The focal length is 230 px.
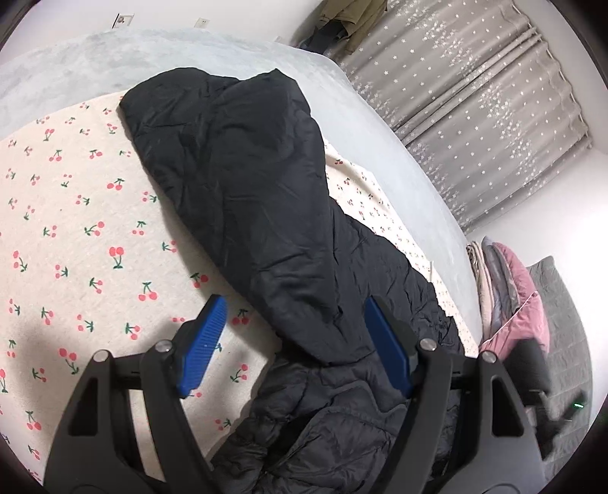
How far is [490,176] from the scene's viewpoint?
1.749 metres

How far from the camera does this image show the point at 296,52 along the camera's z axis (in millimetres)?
759

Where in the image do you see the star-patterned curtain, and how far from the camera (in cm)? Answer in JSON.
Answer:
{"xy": [474, 106], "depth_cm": 144.8}

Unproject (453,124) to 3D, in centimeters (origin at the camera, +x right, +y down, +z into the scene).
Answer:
(153.9, -112.5, 166.2)

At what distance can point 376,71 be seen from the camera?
65.55 inches

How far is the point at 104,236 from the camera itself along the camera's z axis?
0.129 metres

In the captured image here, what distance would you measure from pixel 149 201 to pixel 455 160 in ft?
8.442

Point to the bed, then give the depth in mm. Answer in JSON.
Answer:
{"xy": [227, 49], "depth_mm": 400}

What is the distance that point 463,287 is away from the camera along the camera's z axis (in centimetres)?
73.5

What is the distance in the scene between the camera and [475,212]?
2031 mm

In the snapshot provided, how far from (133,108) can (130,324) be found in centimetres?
21.2

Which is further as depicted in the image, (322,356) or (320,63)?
(320,63)

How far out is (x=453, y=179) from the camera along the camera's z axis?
78.34 inches

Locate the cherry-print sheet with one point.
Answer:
[76, 236]

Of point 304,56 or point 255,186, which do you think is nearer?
point 255,186

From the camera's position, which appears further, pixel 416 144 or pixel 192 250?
pixel 416 144

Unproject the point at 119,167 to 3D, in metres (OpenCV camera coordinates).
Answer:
(-0.158, -0.064, 0.156)

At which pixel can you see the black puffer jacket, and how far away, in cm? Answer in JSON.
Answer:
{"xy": [258, 212], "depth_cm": 14.8}

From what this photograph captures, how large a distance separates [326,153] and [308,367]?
0.313 m

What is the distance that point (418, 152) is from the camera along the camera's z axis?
2006 mm

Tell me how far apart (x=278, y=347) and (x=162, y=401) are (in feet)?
0.482
